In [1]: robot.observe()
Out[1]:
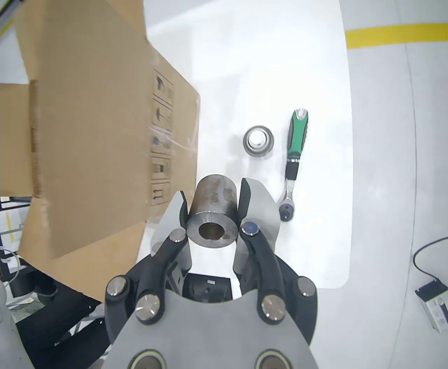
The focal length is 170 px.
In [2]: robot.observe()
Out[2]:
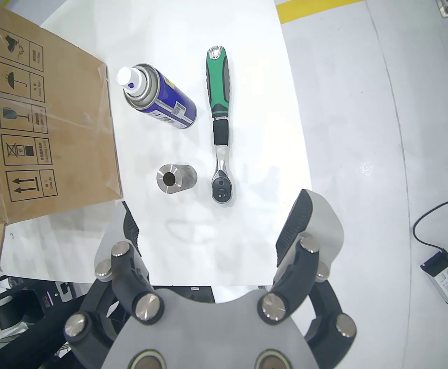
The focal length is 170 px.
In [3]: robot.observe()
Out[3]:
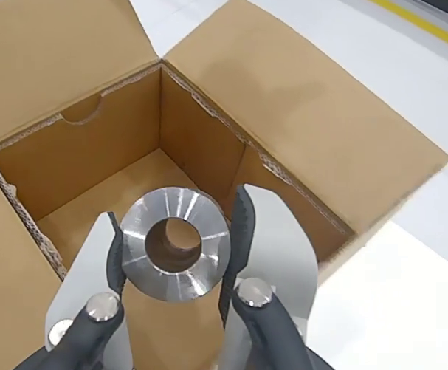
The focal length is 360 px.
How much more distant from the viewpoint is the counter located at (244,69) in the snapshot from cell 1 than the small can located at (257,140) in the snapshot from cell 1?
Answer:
9.1 centimetres
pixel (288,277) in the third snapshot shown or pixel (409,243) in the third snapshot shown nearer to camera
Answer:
pixel (288,277) in the third snapshot shown
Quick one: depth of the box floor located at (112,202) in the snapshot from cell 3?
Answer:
48.9 centimetres
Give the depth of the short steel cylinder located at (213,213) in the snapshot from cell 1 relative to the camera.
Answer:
10.4 centimetres
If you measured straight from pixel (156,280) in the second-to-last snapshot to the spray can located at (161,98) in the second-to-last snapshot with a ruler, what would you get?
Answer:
30.4 centimetres
